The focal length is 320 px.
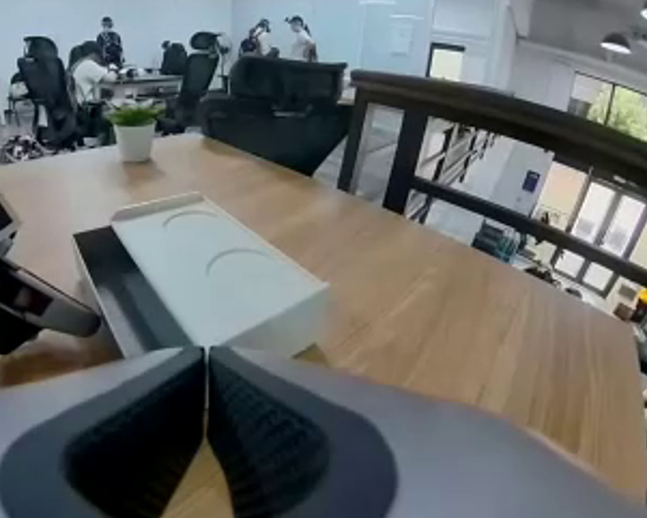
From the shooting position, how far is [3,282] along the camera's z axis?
0.171 m

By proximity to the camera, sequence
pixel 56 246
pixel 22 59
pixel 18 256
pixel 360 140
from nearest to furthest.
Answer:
pixel 18 256
pixel 56 246
pixel 360 140
pixel 22 59

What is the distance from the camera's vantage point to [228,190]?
25.47 inches

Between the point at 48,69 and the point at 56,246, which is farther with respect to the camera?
the point at 48,69

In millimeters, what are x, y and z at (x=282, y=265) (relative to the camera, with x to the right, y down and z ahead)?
(-42, 7, 352)

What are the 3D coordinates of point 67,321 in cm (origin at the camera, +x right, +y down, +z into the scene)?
(-21.2, 6.6, 22.6)

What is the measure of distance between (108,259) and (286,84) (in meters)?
0.703

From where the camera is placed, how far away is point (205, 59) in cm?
205.1

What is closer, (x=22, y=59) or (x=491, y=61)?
(x=22, y=59)

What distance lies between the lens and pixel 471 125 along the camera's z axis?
694mm

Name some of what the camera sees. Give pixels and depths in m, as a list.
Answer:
- box (218, 261): 0.336 m

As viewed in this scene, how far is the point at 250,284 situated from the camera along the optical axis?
31.6 centimetres

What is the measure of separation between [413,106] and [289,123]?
360 millimetres

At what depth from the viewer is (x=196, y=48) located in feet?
6.426

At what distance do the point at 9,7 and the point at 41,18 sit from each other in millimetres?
540

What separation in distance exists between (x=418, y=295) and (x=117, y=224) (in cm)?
42.2

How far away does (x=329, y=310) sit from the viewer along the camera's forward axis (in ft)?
1.407

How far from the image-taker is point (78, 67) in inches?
67.68
